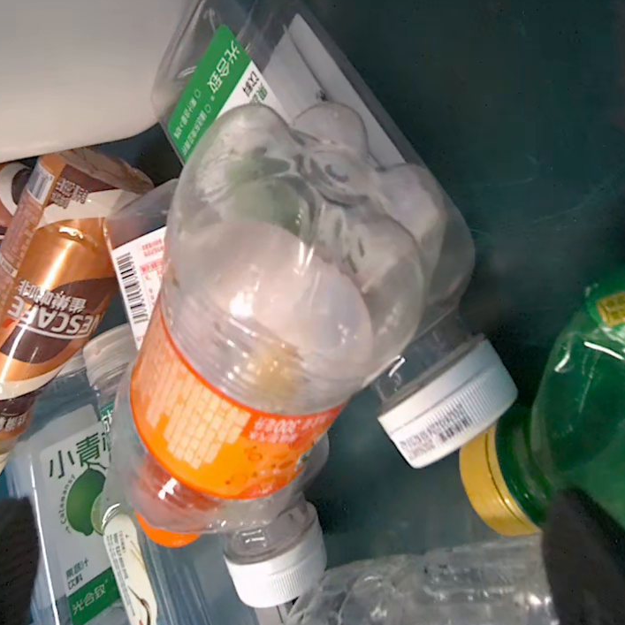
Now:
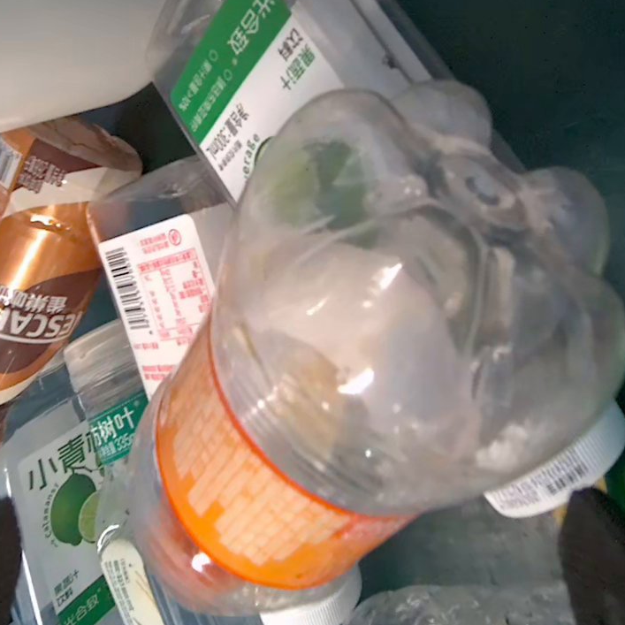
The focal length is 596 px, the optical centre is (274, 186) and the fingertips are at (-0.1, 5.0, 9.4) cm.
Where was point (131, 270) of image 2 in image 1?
[135, 272]
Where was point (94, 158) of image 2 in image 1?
[113, 182]
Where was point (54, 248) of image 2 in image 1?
[78, 256]
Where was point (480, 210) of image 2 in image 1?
[333, 185]
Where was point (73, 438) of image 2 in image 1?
[90, 436]
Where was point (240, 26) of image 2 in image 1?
[216, 71]
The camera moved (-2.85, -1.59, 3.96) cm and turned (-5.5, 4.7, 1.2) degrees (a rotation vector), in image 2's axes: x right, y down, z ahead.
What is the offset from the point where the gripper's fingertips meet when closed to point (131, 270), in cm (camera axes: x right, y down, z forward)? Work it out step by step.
Match in image 1: (135, 272)
Lens distortion: small
Without the rotation = (135, 272) rotated by (5.5, -4.7, -1.2) degrees = (85, 219)
Disparity in y = 219 - 270 = -51 px
Pixels from centre = 219 - 186 = 33 px
Depth = (focal length × move down - pixels from centre × move ahead) / disparity = (596 × (-1.59) - 33 × 3.96) / (-51) = (-947.64 - 130.68) / (-51) = -1078.32 / (-51) = 21.1 cm
Right of the camera ≈ -5.1 cm
Down from the camera ≈ 2.8 cm
Offset = (right, down, depth) - fingertips = (-5.1, 2.8, 21.1) - (-0.1, 5.0, 9.4) = (-5.0, -2.2, 11.7) cm
Between the fingers? no
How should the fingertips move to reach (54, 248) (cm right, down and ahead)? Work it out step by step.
Match in image 1: (78, 256)
Lens distortion: small
Without the rotation = (78, 256) rotated by (5.5, -4.7, -1.2) degrees = (25, 204)
Disparity in y = 204 - 248 = -44 px
Pixels from centre = 204 - 186 = 18 px
Depth = (focal length × move down - pixels from centre × move ahead) / disparity = (596 × (-1.59) - 18 × 3.96) / (-44) = (-947.64 - 71.28) / (-44) = -1018.92 / (-44) = 23.2 cm
Right of the camera = (x - centre x) × depth / focal length = (54 - 274) × 23.2 / 596 = -8.6 cm
Down from the camera = (y - centre y) × depth / focal length = (248 - 186) × 23.2 / 596 = 2.4 cm
Offset = (right, down, depth) - fingertips = (-8.6, 2.4, 23.2) - (-0.1, 5.0, 9.4) = (-8.5, -2.6, 13.8) cm
Between the fingers? no
